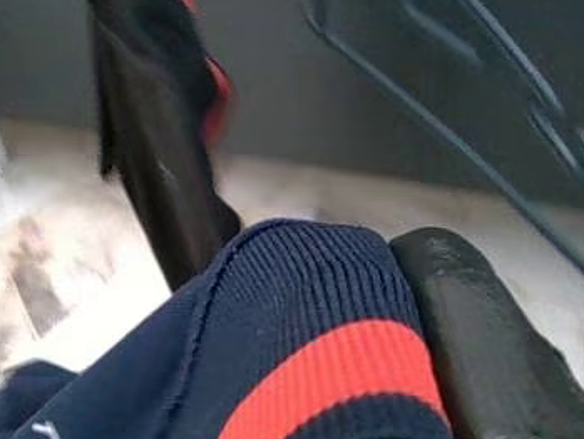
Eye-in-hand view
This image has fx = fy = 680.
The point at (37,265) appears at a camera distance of 127.8 cm.
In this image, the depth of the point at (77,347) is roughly 111.6 cm.
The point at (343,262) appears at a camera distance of 7.4 cm.
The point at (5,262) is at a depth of 128.5 cm.
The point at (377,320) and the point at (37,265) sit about 131.2 cm from each other.
